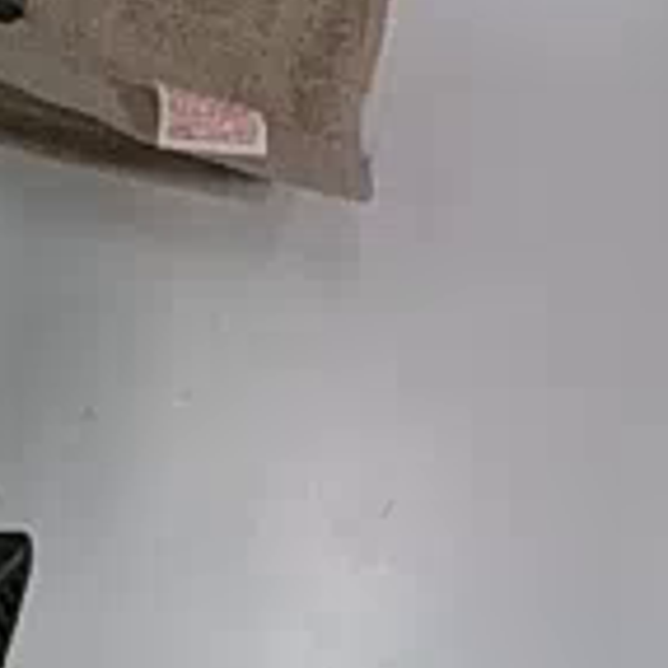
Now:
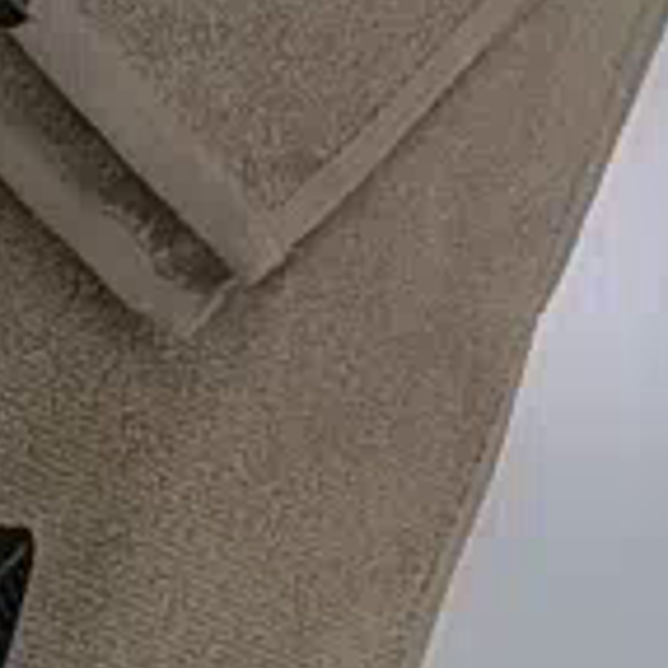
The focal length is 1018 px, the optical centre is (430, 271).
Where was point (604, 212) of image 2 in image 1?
out of view
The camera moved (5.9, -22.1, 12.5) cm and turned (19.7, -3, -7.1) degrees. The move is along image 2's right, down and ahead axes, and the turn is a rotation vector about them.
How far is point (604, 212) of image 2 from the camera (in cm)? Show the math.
Same point in image 1: out of view, so can't triangulate
Estimated depth: about 32.8 cm
